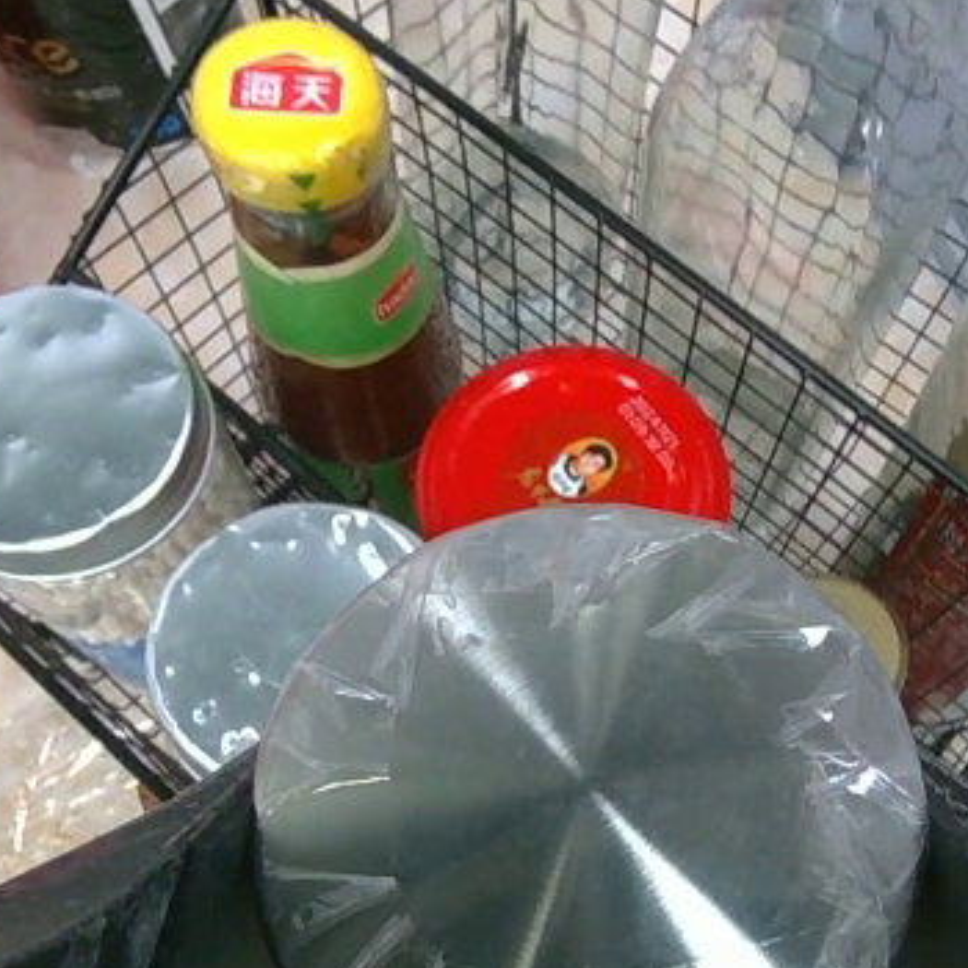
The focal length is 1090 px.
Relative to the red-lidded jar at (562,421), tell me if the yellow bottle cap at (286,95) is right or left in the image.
left

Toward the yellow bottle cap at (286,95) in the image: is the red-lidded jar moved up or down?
up

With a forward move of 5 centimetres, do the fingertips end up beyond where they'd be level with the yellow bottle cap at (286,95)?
no

